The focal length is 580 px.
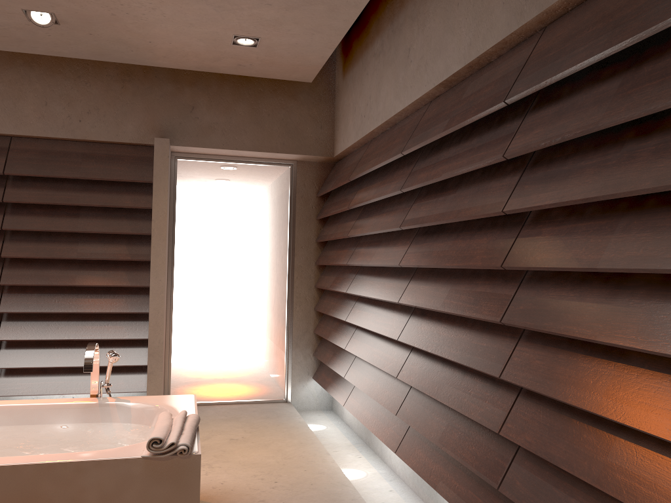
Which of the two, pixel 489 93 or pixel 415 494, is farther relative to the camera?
pixel 415 494

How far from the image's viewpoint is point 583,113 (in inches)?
64.8

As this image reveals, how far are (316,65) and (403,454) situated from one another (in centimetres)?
257

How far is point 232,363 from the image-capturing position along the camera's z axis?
4.69 meters

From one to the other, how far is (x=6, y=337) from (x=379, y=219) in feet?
8.77

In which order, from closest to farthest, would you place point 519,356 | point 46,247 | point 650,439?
point 650,439, point 519,356, point 46,247

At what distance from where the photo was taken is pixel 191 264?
15.2 ft

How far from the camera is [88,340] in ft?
13.7

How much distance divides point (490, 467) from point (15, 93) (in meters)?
3.91

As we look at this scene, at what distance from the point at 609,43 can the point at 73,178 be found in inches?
143

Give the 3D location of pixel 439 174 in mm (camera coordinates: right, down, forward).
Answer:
(450, -334, 2518)

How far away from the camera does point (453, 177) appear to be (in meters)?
2.64

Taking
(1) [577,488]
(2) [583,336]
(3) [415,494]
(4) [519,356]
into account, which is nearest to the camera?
(2) [583,336]

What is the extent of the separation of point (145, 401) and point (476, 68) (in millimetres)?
2081

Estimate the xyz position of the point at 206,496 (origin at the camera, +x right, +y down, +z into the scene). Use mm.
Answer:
(-627, 1192, 2831)

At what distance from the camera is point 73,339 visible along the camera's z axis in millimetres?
4064

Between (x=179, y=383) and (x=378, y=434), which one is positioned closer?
(x=378, y=434)

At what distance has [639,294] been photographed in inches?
58.1

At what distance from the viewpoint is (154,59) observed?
3920 mm

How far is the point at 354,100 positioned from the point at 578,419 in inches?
115

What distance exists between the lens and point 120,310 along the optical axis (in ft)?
13.6

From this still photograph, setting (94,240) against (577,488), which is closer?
(577,488)

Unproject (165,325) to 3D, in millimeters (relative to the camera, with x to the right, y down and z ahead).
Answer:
(-1301, 564, 4447)
